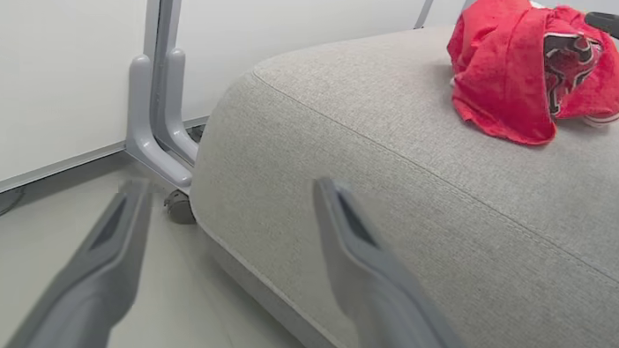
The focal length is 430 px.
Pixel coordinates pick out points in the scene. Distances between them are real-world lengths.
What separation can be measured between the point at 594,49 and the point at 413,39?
313 mm

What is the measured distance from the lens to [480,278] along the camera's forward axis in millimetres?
371

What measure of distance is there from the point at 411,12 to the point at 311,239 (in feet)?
4.007

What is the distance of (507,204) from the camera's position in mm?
377

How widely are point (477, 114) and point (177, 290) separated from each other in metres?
0.462

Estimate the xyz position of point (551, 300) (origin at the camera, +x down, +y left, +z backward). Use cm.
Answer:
(9.4, -17.9, -34.9)

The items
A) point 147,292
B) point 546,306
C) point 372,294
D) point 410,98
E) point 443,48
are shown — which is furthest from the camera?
point 443,48

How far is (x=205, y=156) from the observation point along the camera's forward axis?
54.3cm

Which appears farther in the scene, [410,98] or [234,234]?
[234,234]

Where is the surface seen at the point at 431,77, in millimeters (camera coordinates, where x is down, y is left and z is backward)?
(-113, -141, -522)

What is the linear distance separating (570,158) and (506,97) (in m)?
0.080

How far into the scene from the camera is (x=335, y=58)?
0.541 meters

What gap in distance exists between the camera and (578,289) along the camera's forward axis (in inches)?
13.53

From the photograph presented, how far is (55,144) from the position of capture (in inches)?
24.80

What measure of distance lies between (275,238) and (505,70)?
0.929ft

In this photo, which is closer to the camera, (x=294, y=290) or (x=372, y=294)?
(x=372, y=294)

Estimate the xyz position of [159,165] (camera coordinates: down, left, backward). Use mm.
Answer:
(-16, 268, -744)

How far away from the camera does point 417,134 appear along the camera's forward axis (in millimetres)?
423

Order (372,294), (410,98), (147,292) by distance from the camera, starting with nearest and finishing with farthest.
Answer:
1. (372,294)
2. (410,98)
3. (147,292)

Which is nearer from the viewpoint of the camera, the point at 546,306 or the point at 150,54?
the point at 546,306

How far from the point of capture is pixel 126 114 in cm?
72.4

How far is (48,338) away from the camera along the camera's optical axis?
2.35 inches

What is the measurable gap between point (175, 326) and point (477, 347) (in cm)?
38.1
